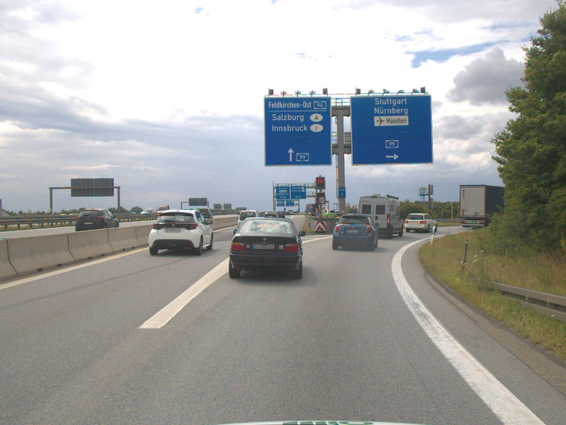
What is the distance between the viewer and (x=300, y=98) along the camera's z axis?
160 ft

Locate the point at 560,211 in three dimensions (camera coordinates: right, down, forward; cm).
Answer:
(859, -2, 1748)

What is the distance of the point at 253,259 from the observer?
475 inches

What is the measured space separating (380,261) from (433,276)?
4133mm

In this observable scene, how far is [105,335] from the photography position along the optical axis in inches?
280

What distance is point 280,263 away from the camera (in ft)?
39.4

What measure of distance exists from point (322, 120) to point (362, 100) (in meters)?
3.82

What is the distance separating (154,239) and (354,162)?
107 feet

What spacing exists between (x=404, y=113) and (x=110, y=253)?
34775 mm

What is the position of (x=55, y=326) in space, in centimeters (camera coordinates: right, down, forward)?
(-299, 143, 760)

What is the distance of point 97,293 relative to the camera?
10.7 meters

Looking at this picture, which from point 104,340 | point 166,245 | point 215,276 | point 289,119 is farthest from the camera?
point 289,119

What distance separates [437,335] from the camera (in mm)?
7090

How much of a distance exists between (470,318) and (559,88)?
52.0 feet

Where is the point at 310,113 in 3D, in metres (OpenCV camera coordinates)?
(2.35, -8.03, 48.66)

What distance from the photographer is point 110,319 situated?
26.6 ft

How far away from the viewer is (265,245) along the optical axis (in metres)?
12.2

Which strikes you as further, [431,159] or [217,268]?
[431,159]

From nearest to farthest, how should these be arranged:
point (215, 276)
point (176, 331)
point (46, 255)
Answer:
point (176, 331) < point (215, 276) < point (46, 255)

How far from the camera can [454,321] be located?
26.5 ft

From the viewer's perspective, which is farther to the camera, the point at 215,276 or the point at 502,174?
the point at 502,174

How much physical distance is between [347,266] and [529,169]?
29.9 feet
